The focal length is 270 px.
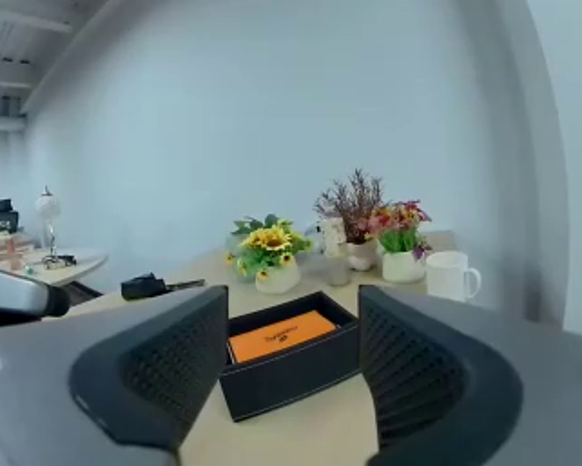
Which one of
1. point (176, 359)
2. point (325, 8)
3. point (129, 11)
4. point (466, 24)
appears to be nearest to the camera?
point (176, 359)

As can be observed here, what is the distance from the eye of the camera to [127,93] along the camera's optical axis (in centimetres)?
161.3

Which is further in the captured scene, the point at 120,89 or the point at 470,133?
the point at 120,89

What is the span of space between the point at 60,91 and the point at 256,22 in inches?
105.78

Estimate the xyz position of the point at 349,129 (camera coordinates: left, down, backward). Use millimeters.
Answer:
(-236, -407, -1020)

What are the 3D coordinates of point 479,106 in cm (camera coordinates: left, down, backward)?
(-67.1, -40.9, -76.6)

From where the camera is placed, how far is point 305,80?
1.037 m

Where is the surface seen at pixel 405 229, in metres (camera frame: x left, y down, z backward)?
(-0.271, -0.001, -0.630)

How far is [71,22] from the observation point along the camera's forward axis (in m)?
1.769

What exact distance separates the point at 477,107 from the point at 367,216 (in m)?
0.606

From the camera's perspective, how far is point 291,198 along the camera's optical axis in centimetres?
123.2

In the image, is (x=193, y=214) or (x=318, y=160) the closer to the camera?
(x=318, y=160)

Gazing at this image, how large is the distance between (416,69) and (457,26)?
233 millimetres

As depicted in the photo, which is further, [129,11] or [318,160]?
[129,11]

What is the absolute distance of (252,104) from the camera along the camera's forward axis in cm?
118.5

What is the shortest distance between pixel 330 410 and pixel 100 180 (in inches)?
96.15

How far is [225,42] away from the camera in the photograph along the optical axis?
45.30 inches

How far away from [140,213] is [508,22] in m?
2.260

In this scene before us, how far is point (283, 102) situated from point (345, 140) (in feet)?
1.111

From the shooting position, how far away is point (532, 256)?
0.831 m

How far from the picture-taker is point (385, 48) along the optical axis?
0.849 m

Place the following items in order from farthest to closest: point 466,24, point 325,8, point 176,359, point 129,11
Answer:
point 129,11 → point 325,8 → point 466,24 → point 176,359

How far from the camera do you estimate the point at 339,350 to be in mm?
384
